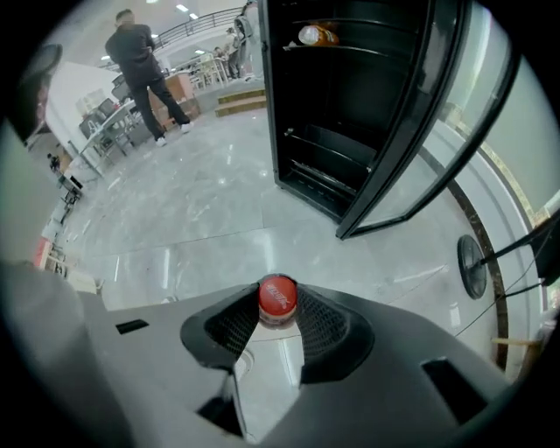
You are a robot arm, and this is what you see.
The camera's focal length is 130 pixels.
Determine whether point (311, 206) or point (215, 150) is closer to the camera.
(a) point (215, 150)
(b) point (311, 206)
(b) point (311, 206)
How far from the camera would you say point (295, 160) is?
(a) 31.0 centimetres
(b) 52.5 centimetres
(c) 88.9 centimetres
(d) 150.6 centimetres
(b) 52.5 centimetres
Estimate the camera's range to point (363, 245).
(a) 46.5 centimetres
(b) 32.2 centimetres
(a) 46.5 centimetres
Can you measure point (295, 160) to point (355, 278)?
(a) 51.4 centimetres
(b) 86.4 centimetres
(a) 51.4 centimetres
